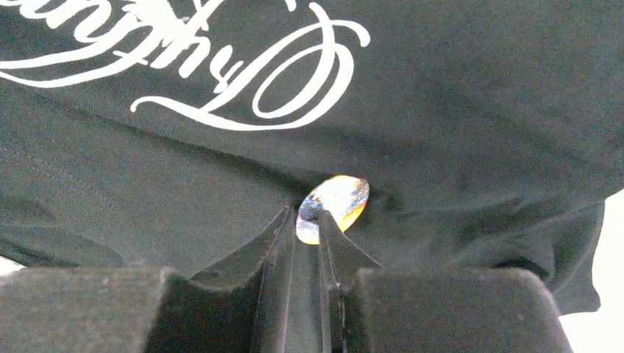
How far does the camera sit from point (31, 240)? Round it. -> 17 cm.
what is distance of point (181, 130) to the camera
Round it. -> 14 cm.
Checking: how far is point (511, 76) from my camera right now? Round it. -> 14 cm.
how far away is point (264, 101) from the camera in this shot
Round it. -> 14 cm.
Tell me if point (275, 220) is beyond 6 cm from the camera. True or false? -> True.
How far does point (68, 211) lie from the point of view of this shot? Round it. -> 16 cm.
